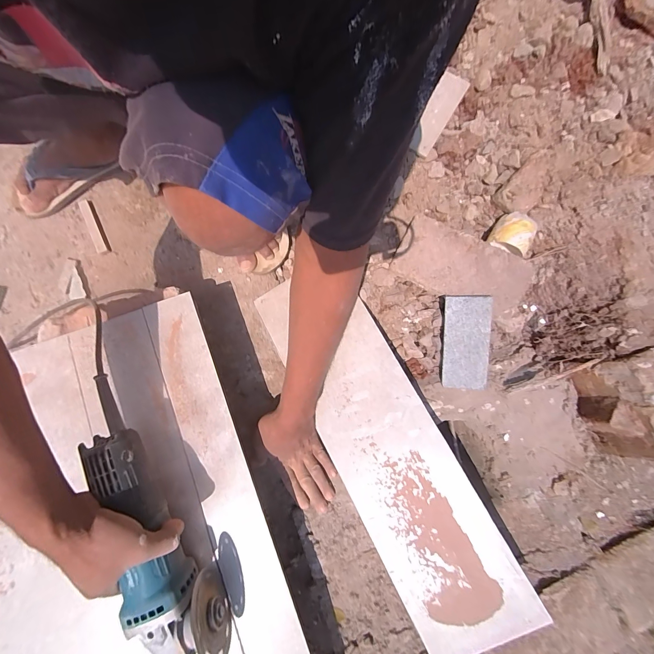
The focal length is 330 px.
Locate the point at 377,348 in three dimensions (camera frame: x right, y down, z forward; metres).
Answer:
(0.080, 0.034, 0.519)

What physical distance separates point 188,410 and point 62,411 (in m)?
0.16

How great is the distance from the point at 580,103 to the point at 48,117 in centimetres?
77.1

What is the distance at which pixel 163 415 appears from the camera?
0.43 meters

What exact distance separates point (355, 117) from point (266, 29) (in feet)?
0.21

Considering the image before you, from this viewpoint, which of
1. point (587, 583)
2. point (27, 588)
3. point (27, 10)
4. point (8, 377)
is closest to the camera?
point (27, 10)

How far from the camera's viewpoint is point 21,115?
0.38m

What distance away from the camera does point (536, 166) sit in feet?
1.79

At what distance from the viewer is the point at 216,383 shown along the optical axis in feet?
1.45

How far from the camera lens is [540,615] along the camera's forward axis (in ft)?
1.39

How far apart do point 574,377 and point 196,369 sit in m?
0.59

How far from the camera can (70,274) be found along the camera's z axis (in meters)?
0.57

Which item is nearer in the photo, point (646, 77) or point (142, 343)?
point (142, 343)

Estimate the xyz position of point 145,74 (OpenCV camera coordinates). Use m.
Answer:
(-0.108, -0.149, 0.194)

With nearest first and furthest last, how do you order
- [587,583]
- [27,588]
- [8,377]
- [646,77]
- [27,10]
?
[27,10]
[8,377]
[27,588]
[587,583]
[646,77]

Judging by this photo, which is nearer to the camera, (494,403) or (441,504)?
(441,504)

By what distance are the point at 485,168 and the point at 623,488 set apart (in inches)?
23.18

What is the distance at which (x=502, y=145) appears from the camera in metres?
0.56

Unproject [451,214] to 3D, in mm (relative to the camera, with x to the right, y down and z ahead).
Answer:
(221, -199, 580)

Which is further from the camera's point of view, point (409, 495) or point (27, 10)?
point (409, 495)

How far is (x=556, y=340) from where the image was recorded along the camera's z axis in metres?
0.55

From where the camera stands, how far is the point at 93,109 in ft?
1.32

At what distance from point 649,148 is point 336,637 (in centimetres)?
85.2
